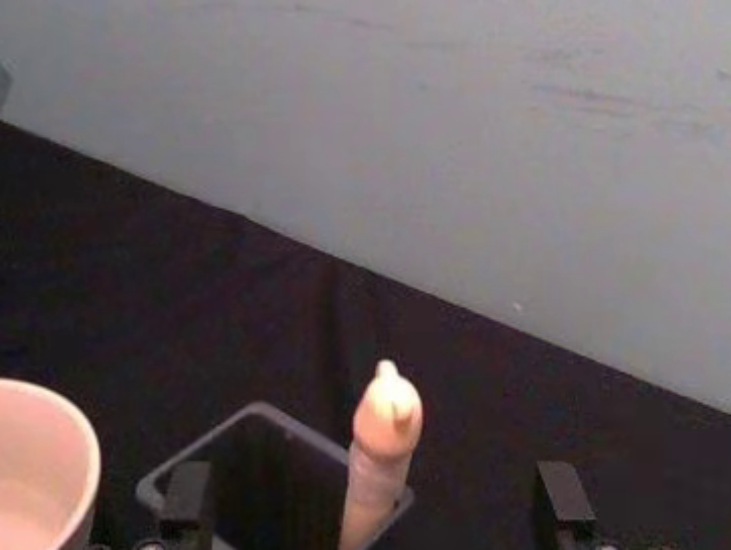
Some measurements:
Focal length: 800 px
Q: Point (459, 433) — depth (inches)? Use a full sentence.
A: In this image, the depth of point (459, 433) is roughly 17.1 in.
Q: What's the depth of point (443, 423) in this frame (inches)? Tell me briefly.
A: Looking through the camera, point (443, 423) is about 17.4 in away.
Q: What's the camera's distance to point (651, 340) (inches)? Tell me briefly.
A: Point (651, 340) sits 18.8 in from the camera.
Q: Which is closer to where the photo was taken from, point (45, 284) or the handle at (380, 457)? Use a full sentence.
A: Of the two, point (45, 284) and the handle at (380, 457), the one nearest the camera is the handle at (380, 457).
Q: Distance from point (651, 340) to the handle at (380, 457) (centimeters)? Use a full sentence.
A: The direct distance between the handle at (380, 457) and point (651, 340) works out to 32.1 cm.
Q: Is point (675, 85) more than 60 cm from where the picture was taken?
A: Nope
